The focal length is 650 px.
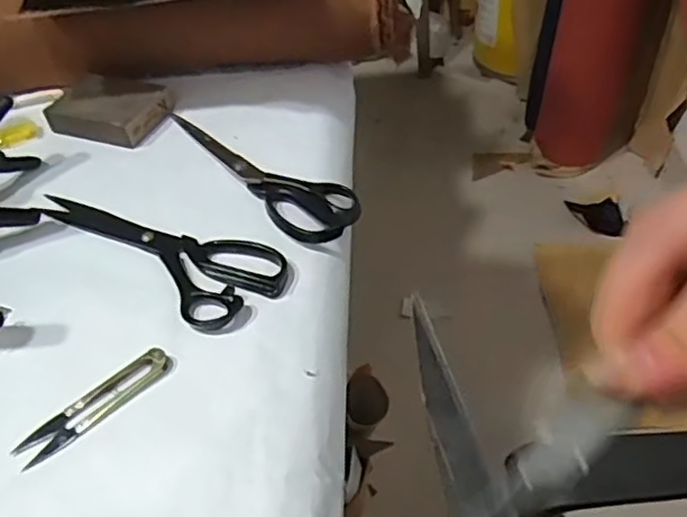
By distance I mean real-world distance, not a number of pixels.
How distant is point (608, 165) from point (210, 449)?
1.40m

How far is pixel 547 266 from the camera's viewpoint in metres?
1.37

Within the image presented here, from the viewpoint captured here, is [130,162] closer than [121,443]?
No

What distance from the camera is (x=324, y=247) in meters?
0.49

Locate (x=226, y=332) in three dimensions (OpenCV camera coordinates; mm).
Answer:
(-79, 50, 440)

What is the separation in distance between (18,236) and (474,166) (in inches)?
49.57

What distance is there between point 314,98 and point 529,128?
1246mm

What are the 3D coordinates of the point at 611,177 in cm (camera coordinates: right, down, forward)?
(61.9, -18.8, 150.8)

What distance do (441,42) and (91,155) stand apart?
171.0cm

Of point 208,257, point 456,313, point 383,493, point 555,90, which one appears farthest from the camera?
point 555,90

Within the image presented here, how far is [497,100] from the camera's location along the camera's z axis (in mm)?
1840

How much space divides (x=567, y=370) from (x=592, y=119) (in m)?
0.78

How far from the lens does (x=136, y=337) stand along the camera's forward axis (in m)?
0.44

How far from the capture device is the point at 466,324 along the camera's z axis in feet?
4.25

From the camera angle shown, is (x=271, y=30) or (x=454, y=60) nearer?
(x=271, y=30)

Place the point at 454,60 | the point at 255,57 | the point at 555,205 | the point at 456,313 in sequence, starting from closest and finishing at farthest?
the point at 255,57, the point at 456,313, the point at 555,205, the point at 454,60

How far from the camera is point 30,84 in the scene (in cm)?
67.1

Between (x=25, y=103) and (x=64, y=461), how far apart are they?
17.15 inches

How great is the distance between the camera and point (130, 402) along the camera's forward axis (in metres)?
0.41

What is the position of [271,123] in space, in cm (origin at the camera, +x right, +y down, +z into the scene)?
(-6.7, -12.5, 60.5)

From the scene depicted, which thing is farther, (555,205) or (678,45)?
(555,205)

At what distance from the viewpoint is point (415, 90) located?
1.89m

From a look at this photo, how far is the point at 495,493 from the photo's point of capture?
0.524 feet
